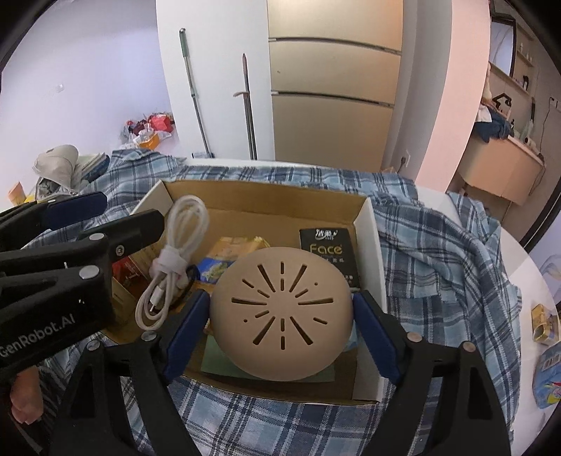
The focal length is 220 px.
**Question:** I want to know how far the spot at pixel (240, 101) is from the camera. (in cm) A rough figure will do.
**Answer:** 124

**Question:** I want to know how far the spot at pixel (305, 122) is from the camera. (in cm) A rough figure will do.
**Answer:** 83

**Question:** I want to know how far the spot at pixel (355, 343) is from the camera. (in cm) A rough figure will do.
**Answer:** 14

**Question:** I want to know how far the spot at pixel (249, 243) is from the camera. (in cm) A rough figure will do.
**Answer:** 18

